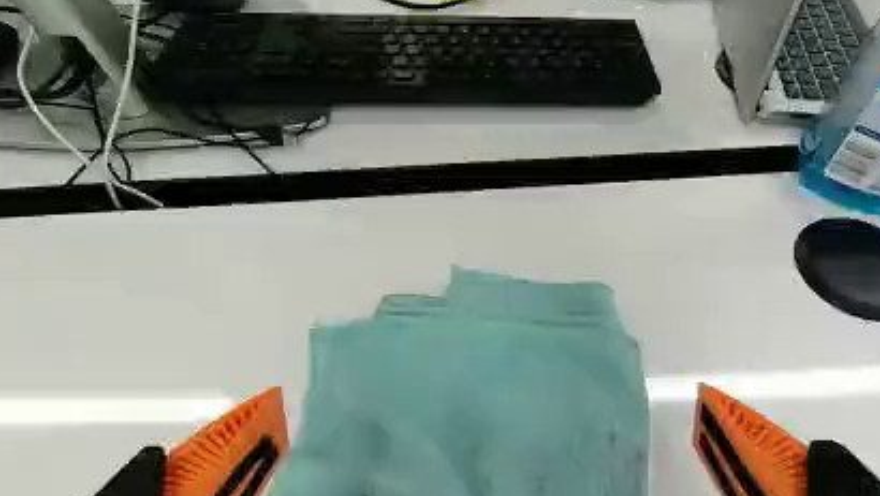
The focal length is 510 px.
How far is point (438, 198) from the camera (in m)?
0.408
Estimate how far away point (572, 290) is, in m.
0.350
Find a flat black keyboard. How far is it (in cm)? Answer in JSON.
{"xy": [421, 67], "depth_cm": 44.5}
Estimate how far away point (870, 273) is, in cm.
36.5
